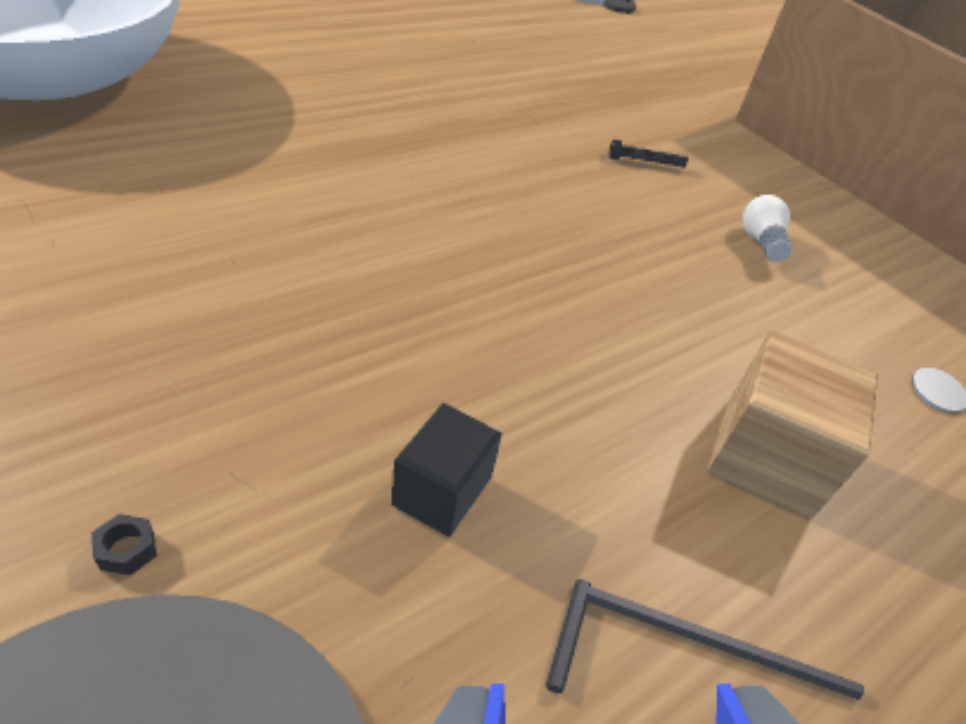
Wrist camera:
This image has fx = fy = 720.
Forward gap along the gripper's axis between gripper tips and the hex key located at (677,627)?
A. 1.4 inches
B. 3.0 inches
B. 3.0 inches
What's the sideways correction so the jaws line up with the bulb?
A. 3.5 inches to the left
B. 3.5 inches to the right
B. 3.5 inches to the right
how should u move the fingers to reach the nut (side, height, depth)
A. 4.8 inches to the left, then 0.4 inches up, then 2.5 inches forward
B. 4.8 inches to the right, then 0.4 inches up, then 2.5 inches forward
A. 4.8 inches to the left, then 0.4 inches up, then 2.5 inches forward
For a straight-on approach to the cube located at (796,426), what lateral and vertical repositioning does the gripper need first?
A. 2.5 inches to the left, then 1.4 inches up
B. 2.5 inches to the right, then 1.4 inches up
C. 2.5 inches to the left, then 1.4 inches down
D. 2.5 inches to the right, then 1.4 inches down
B. 2.5 inches to the right, then 1.4 inches up
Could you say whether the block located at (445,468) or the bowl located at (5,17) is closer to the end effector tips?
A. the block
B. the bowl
A. the block
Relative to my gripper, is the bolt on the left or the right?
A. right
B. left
A. right
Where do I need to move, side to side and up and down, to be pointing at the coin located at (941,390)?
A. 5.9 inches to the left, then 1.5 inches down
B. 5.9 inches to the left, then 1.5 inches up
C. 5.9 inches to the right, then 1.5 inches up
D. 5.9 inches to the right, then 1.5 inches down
C. 5.9 inches to the right, then 1.5 inches up
